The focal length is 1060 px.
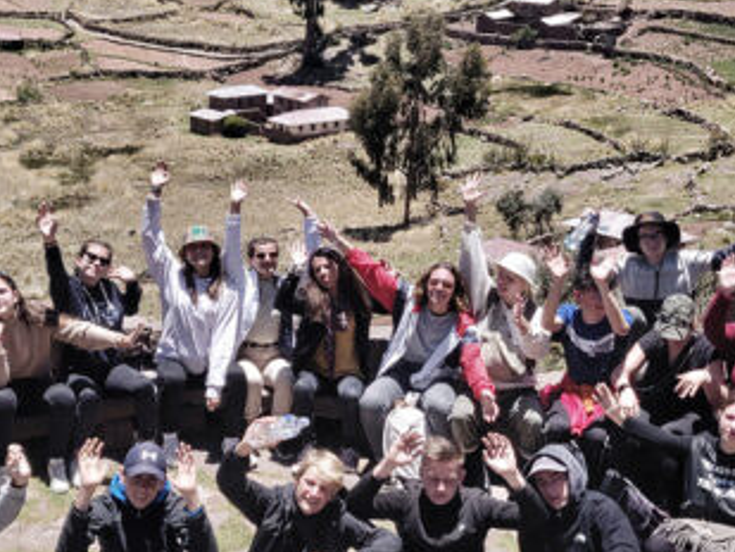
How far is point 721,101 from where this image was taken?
151 feet

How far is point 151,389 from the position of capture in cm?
710

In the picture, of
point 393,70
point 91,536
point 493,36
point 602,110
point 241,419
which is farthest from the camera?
point 493,36

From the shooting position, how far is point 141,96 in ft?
165

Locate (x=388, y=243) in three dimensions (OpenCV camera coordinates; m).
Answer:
(0.61, -1.01, 33.03)

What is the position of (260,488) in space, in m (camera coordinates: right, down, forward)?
(-0.56, 1.09, 5.49)

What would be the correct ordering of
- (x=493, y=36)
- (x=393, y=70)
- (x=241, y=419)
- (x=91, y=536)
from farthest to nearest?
1. (x=493, y=36)
2. (x=393, y=70)
3. (x=241, y=419)
4. (x=91, y=536)

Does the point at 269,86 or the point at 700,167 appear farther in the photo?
the point at 269,86

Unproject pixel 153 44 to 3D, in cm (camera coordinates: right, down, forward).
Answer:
(-1214, -1320, 5889)

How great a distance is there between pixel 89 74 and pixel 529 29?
23159 millimetres

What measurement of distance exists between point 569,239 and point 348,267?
4.95 feet

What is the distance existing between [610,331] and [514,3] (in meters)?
55.2

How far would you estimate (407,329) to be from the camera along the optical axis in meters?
7.22

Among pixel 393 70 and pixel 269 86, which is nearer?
pixel 393 70

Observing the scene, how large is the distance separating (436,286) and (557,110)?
136 feet

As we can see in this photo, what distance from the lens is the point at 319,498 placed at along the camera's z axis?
5.26 metres

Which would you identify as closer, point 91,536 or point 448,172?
point 91,536

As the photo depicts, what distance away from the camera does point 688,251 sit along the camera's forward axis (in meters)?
7.78

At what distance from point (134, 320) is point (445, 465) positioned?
2867mm

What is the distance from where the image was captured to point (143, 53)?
57227mm

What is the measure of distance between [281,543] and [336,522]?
331mm

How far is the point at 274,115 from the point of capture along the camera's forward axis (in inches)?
1874

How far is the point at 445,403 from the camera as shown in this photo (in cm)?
689
